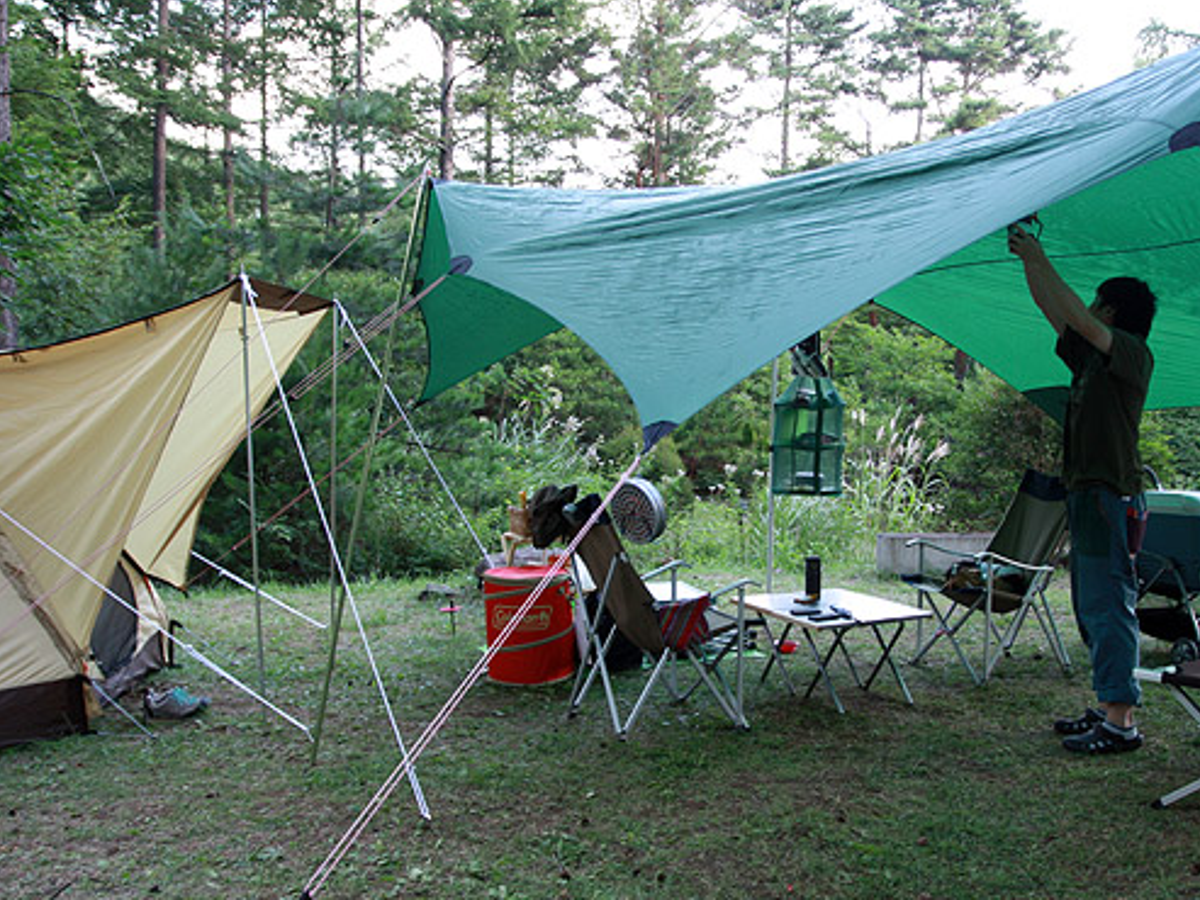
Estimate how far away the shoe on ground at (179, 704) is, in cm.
348.2
